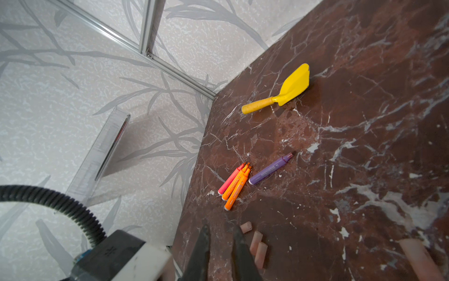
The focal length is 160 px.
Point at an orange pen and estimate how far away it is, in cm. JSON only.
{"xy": [236, 192], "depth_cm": 39.7}
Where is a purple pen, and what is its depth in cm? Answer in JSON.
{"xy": [283, 160], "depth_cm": 30.9}
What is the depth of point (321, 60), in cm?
32.8
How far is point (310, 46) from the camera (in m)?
0.372
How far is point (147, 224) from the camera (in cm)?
66.6
